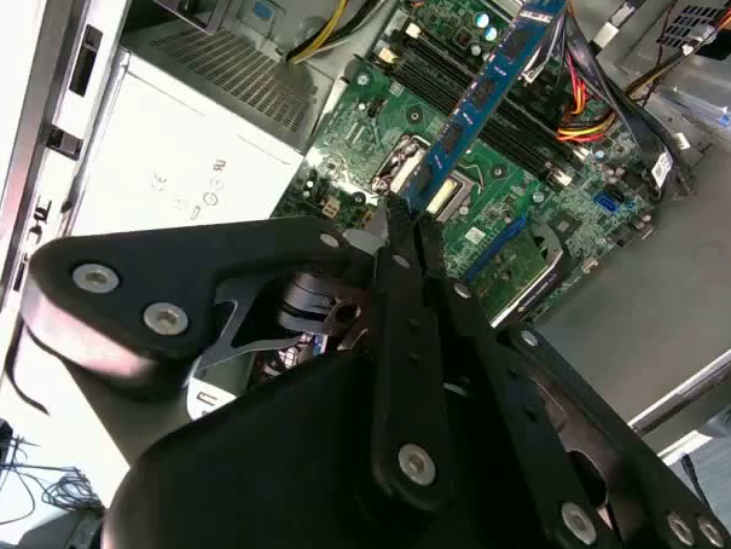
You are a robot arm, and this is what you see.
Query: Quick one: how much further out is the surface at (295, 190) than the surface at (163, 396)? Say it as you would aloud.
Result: two hundred ninety-two millimetres
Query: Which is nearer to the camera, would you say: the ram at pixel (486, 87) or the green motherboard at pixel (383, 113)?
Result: the ram
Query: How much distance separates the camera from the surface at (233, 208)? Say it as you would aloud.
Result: two hundred eighteen millimetres
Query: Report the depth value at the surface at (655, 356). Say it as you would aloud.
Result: three hundred nine millimetres
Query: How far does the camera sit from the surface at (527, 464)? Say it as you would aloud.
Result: seventy-two millimetres
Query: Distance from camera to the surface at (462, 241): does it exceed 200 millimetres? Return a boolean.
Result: true
